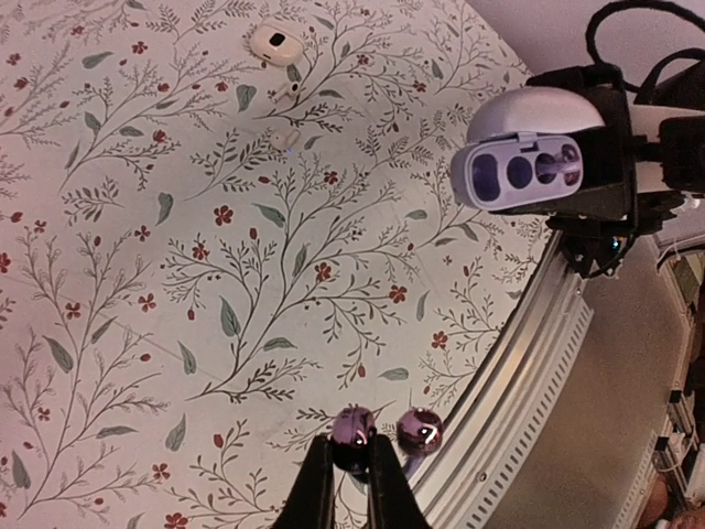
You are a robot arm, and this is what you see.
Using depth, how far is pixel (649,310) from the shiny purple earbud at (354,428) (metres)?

~0.722m

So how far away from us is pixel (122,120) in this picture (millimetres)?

I'd say 274mm.

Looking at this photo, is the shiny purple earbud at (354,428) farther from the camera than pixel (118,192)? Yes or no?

no

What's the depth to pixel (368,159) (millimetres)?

Looks like 361mm.

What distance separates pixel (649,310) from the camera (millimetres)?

I'd estimate 543mm.

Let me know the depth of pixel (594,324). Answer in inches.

The depth is 18.0in.

